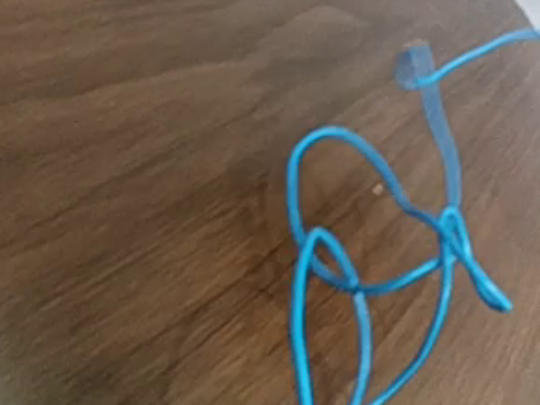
Of pixel (205, 277) and pixel (372, 32), the one sitting further away is pixel (372, 32).
The z-distance from the camera to pixel (459, 340) is 193 millimetres.
In the real scene, pixel (119, 218) and pixel (407, 41) are separated by 189 millimetres, point to point.
The estimated distance from pixel (169, 80) to pixel (372, 32) is 122 millimetres.
Relative to the camera, pixel (169, 80) sits at a depth of 161 millimetres.
Pixel (119, 218) and pixel (379, 259) differ in depth, and the closer of them is pixel (119, 218).
Seen from the camera, pixel (407, 41) lies at a depth of 275 millimetres.
